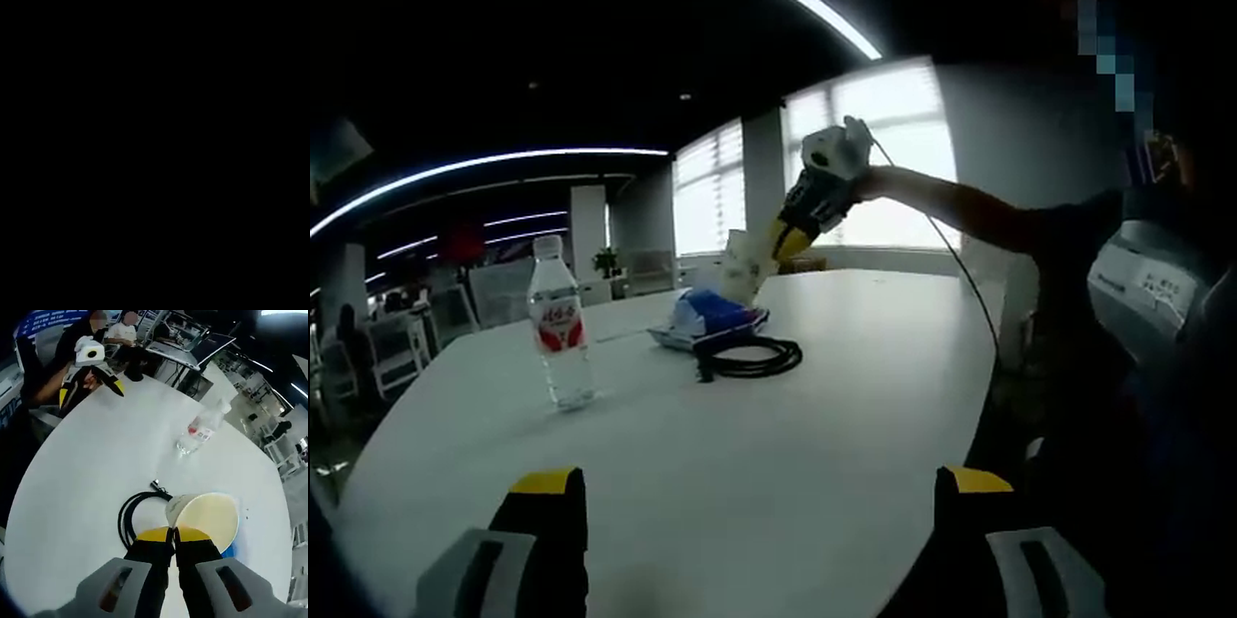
The bottle seen at (x=202, y=430) — depth?
Answer:
11.0 in
The spot at pixel (x=288, y=465) — depth?
Answer:
68.7 in
The paper cup seen at (x=205, y=515) — depth?
Answer:
4.7 in
The spot at pixel (x=241, y=559) — depth?
Answer:
10.0 in
The spot at pixel (x=213, y=451) — depth?
Answer:
17.2 in
The spot at pixel (x=243, y=512) — depth?
Answer:
13.8 in
